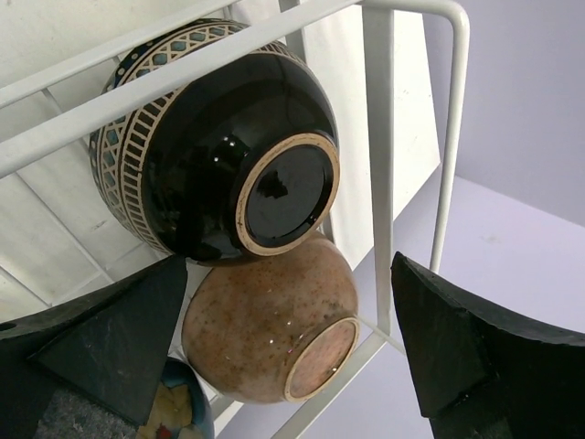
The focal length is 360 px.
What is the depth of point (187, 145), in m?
0.119
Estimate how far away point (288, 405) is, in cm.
42.8
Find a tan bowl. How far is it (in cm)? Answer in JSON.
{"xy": [271, 326], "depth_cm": 19.7}
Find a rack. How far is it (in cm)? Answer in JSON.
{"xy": [74, 123], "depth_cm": 8.5}
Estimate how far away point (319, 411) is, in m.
0.270
